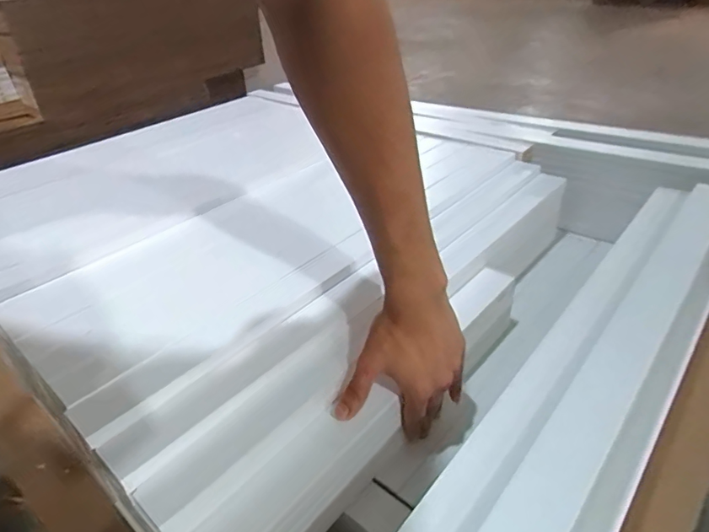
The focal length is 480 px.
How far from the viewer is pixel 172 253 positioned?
0.634 meters

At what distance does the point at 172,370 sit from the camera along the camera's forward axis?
0.453 metres

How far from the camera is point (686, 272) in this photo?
0.835 metres

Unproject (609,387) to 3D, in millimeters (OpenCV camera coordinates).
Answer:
(553, 265, 1063)

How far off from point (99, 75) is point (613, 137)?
1394mm

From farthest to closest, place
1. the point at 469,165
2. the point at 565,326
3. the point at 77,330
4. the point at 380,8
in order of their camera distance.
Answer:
the point at 565,326 > the point at 469,165 > the point at 77,330 > the point at 380,8

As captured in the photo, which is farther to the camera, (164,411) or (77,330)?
(77,330)

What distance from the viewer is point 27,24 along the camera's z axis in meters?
1.295

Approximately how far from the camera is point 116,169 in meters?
0.880

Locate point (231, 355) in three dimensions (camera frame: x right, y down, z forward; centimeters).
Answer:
(-12.2, 8.8, 46.9)

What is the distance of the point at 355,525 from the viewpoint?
475mm

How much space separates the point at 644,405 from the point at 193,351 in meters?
0.944

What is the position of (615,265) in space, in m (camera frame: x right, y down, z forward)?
(0.508, 0.000, 0.965)

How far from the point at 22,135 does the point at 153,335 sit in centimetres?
119.4

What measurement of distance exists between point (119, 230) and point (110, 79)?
3.320 feet

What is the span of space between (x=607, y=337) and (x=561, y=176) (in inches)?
15.77

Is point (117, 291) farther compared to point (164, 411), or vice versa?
point (117, 291)

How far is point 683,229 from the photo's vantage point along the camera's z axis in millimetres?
777

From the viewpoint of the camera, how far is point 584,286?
104.4 centimetres

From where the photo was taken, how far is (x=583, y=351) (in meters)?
1.128

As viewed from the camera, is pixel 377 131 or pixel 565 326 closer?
pixel 377 131

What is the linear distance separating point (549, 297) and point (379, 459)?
2.402 ft

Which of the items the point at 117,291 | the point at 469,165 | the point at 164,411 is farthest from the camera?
the point at 469,165
